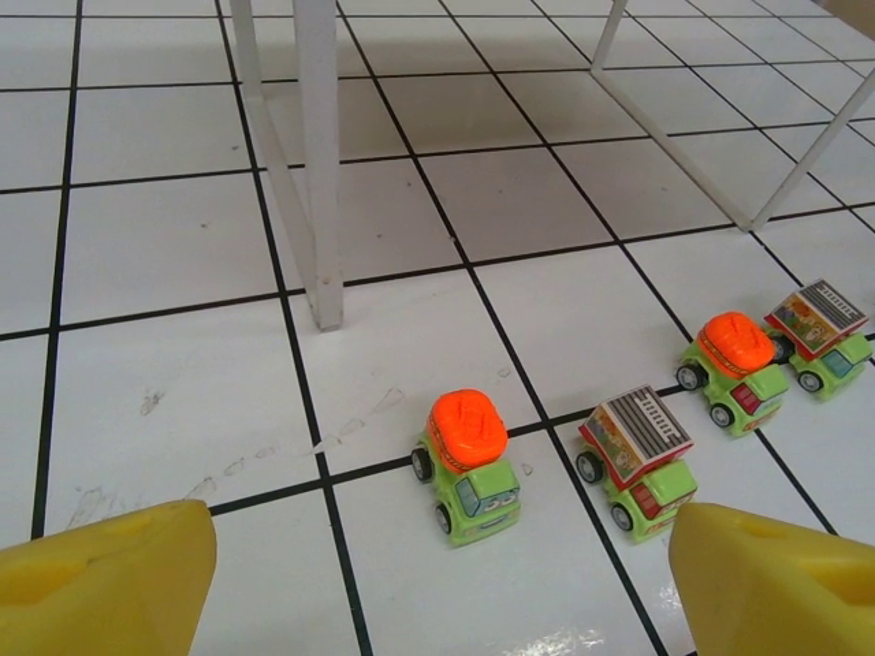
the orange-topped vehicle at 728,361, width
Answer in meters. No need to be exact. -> Maybe 0.05 m.
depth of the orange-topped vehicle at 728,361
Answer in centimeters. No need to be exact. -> It's roughly 24 cm from the lens.
